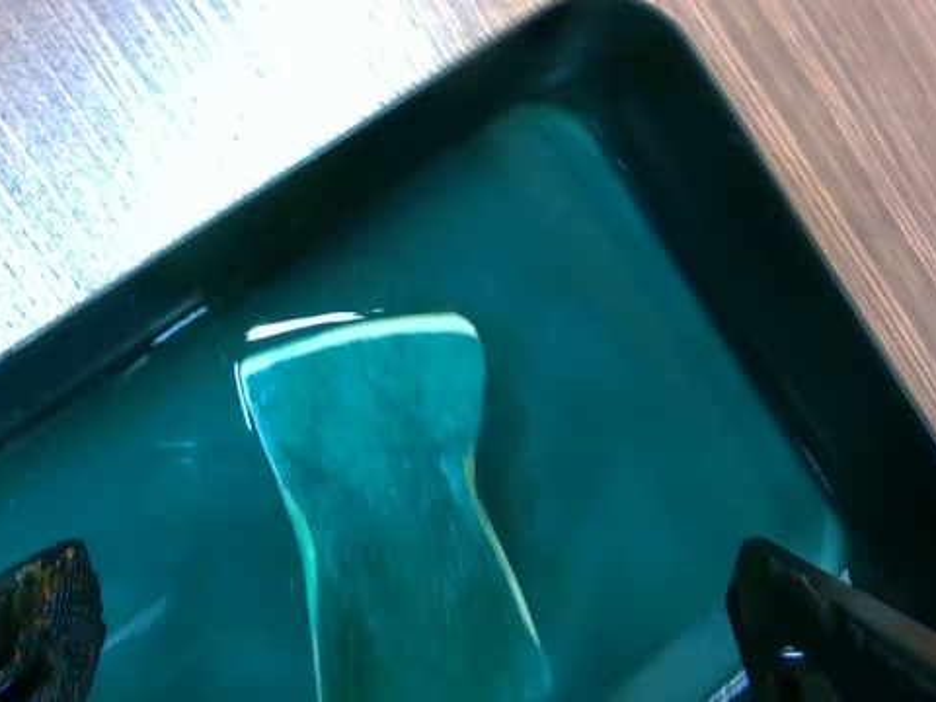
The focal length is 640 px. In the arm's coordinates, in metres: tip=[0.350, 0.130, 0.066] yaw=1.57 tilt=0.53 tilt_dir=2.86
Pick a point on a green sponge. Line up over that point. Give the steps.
Green sponge: at (365, 392)
Where the gripper would land: (379, 518)
Error right in the picture ≈ -0.004 m
Error up in the picture ≈ 0.027 m
Picture right, in the arm's axes = (cos(yaw), sin(yaw)) = (cos(1.57), sin(1.57)) = (0.001, 1.000)
Picture up, in the arm's axes = (-sin(yaw), cos(yaw)) = (-1.000, 0.001)
Move = error right × picture right + error up × picture up = -0.004 × (0.001, 1.000) + 0.027 × (-1.000, 0.001) = (-0.027, -0.004) m
New position = tip + move = (0.350, 0.130) + (-0.027, -0.004) = (0.323, 0.126) m
Length of the move = √((-0.027)² + (-0.004)²) = 0.027 m
Lined up before moving (within 0.02 m)? 0.027 ≥ 0.02, so no
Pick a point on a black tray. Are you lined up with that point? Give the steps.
Black tray: at (595, 59)
Where the gripper would land: (379, 518)
Error right in the picture ≈ 0.054 m
Error up in the picture ≈ 0.112 m
Picture right, in the arm's axes = (cos(yaw), sin(yaw)) = (cos(1.57), sin(1.57)) = (0.001, 1.000)
Picture up, in the arm's axes = (-sin(yaw), cos(yaw)) = (-1.000, 0.001)
Move = error right × picture right + error up × picture up = 0.054 × (0.001, 1.000) + 0.112 × (-1.000, 0.001) = (-0.112, 0.054) m
New position = tip + move = (0.350, 0.130) + (-0.112, 0.054) = (0.238, 0.184) m
Length of the move = √((-0.112)² + 0.054²) = 0.124 m
Lined up (within 0.02 m)? 0.124 ≥ 0.02, so no
